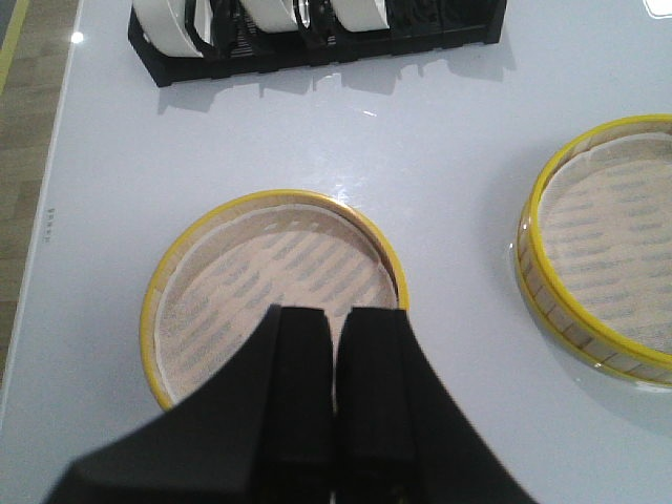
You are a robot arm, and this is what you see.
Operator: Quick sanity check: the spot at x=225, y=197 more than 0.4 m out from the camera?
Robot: yes
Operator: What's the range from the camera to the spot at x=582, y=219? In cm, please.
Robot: Roughly 45 cm from the viewpoint.
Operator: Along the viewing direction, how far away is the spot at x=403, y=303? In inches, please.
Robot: About 16 in from the camera.
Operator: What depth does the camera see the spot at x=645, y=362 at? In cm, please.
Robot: I'd say 37 cm.
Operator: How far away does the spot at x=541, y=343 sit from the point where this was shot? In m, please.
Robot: About 0.43 m from the camera.
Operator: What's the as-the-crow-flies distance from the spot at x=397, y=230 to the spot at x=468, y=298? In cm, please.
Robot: Best guess: 9 cm.
